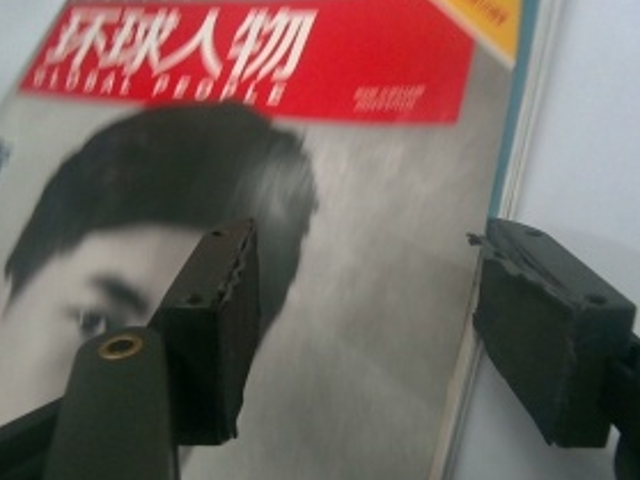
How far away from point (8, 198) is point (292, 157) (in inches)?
4.58

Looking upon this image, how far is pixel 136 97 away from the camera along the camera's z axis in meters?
0.186

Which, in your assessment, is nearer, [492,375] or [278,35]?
[492,375]

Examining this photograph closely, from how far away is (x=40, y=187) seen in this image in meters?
0.184

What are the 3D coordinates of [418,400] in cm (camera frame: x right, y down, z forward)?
(2.2, 3.5, 11.1)

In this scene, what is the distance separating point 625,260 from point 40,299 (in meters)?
0.166

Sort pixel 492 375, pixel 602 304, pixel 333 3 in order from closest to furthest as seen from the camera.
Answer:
pixel 602 304, pixel 492 375, pixel 333 3

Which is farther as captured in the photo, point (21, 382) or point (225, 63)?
point (225, 63)

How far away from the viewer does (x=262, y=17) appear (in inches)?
7.11

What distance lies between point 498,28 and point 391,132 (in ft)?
0.147

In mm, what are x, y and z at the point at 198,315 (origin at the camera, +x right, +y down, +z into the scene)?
(-17, 10, 69)

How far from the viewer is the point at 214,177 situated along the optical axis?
0.514ft

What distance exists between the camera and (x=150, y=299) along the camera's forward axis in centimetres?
13.9

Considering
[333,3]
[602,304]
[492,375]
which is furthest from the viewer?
[333,3]

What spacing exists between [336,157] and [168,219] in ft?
0.184

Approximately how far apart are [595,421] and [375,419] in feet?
0.172

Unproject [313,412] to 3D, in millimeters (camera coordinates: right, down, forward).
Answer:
(-2, 40, 118)

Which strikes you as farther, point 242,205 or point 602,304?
point 242,205

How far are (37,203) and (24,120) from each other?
0.048 m

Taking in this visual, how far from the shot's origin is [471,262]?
117mm

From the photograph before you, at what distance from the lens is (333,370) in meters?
0.120

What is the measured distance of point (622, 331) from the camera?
66mm

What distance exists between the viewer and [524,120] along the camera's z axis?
0.129 m
